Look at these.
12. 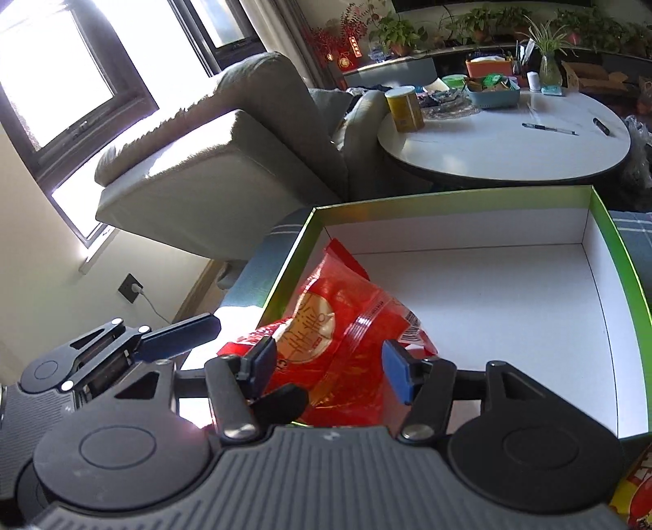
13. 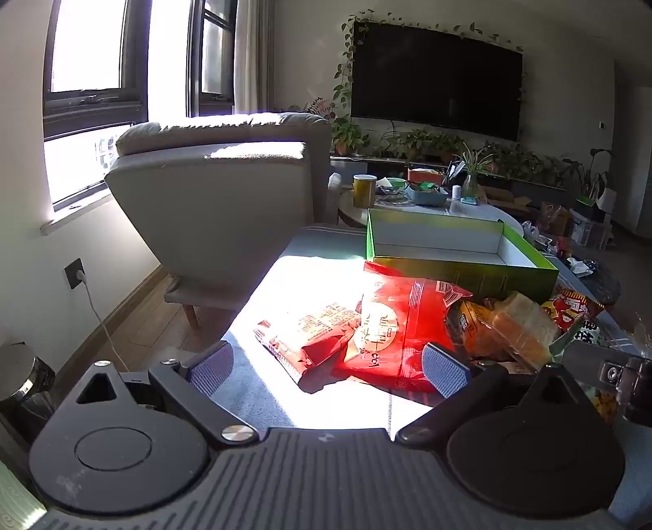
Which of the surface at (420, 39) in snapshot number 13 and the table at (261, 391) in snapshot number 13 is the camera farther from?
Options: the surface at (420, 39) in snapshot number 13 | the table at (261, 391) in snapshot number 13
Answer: the surface at (420, 39) in snapshot number 13
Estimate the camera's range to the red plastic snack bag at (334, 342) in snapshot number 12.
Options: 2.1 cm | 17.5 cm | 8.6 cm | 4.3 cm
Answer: 17.5 cm
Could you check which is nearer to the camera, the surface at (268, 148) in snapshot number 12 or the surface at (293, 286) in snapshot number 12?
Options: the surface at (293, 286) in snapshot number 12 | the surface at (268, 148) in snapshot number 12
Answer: the surface at (293, 286) in snapshot number 12
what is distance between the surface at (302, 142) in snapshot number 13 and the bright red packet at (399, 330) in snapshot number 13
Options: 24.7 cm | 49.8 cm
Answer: 49.8 cm
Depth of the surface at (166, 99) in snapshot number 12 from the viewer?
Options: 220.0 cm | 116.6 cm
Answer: 116.6 cm
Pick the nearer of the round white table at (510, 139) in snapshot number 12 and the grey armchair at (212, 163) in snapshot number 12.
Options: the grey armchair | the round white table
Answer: the grey armchair
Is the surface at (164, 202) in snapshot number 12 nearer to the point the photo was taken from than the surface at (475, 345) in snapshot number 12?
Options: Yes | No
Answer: No
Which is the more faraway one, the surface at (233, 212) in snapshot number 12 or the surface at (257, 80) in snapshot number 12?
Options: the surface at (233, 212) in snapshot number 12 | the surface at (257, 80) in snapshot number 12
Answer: the surface at (233, 212) in snapshot number 12
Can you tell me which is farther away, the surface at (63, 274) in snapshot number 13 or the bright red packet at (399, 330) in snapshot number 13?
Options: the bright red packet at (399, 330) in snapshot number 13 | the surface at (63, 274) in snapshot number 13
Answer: the surface at (63, 274) in snapshot number 13
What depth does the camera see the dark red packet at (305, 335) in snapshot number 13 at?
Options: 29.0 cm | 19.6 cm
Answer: 29.0 cm
